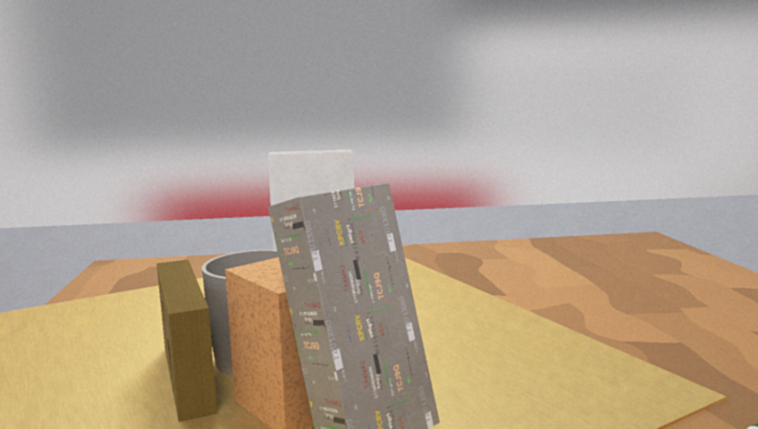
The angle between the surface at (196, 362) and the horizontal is 90°.
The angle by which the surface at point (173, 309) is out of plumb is 88°.
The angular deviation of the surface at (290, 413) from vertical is 0°.
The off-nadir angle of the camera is 78°.
